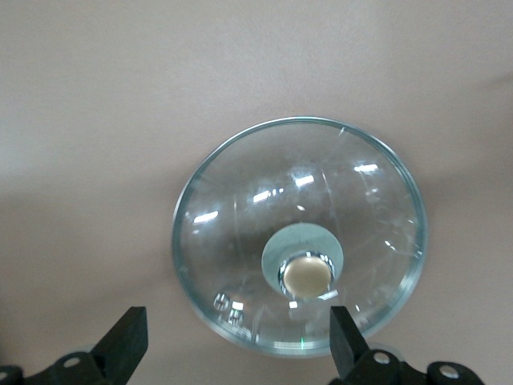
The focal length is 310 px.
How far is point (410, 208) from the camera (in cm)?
28.9
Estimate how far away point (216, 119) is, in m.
0.269
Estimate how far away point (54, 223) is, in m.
0.291
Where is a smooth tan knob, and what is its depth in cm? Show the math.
Pixel: (305, 275)
Endpoints: (283, 277), (331, 277)
Apparent span = 331 − 283 = 48 px
Real span ≈ 3.7 cm
Depth = focal length × real span / apparent span = 310 × 3.7 / 48 = 23.9 cm
